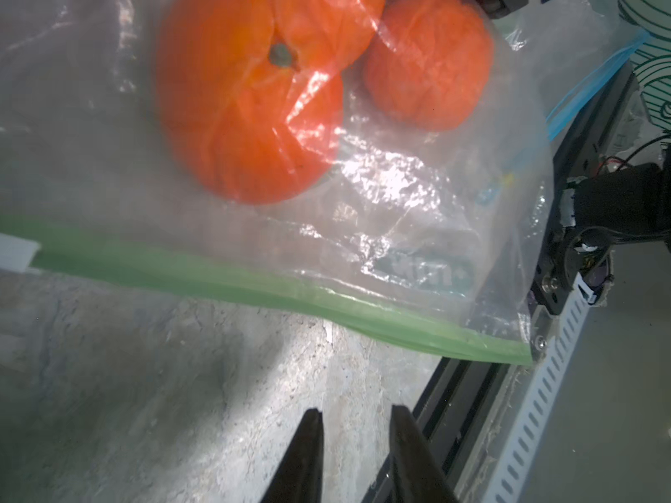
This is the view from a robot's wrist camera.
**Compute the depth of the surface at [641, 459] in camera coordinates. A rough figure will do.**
297 mm.

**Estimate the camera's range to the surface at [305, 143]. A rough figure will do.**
101 mm.

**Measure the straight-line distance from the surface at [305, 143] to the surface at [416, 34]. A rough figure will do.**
68 mm.

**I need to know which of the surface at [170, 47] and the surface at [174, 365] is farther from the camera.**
The surface at [174, 365].

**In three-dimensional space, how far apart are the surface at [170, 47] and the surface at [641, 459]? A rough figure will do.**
537 mm.

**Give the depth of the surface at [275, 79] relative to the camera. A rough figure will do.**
93 mm.

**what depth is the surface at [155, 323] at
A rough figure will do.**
129 mm.

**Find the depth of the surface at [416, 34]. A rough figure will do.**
116 mm.

